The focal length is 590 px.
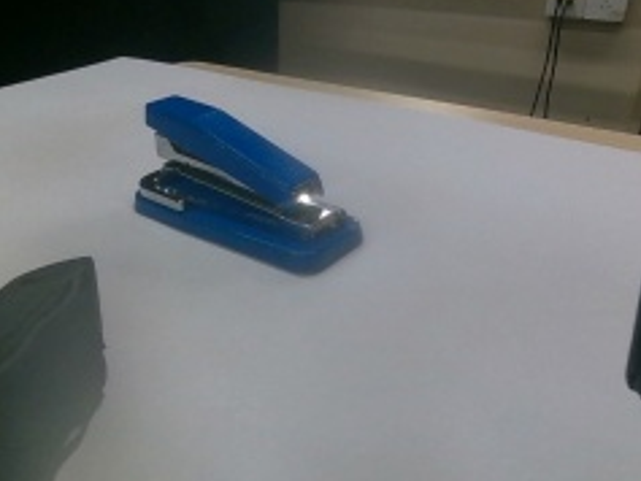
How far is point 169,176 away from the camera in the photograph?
336 millimetres

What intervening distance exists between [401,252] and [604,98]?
4.432 ft

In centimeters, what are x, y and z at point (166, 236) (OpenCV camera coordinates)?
(-8.2, -0.2, 31.1)

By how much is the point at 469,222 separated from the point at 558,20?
1293mm

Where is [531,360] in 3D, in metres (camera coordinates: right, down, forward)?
(0.079, 0.045, 0.221)

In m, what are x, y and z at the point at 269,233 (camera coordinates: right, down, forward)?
(-0.025, -0.003, 0.290)

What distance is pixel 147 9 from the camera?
3.611 feet

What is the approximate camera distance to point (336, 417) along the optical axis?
7.79 inches

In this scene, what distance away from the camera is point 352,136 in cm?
44.2

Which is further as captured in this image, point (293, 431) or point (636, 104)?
point (636, 104)

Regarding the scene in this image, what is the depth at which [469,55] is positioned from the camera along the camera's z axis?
1536 mm

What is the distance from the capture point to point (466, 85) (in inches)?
61.95

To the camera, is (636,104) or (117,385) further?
(636,104)

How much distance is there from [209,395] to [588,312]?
158mm

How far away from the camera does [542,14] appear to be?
4.627 ft

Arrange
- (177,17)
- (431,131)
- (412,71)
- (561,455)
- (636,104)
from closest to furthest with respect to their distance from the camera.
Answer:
1. (561,455)
2. (431,131)
3. (177,17)
4. (636,104)
5. (412,71)

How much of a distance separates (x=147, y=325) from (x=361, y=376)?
9.3 cm

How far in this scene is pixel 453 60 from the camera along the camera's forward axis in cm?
156.5

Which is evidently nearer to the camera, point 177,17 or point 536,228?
point 536,228

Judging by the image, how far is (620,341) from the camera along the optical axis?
0.753 feet

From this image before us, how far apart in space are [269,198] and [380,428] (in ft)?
0.43

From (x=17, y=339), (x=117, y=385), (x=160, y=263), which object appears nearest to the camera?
(x=17, y=339)

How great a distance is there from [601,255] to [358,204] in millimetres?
130
